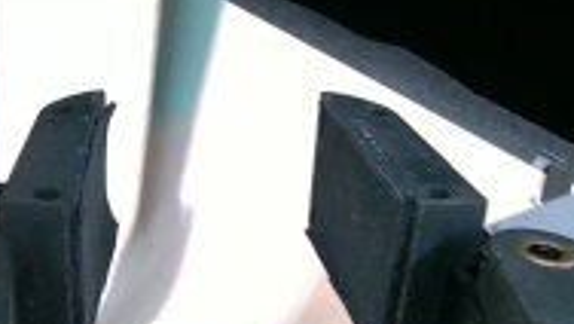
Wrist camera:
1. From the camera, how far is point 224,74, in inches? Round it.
21 inches
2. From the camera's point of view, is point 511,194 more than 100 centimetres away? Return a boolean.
False
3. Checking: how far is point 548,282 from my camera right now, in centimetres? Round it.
8 centimetres
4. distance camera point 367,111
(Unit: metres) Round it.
0.11 metres
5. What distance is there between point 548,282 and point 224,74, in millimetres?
476 millimetres
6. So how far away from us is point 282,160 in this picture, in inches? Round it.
20 inches
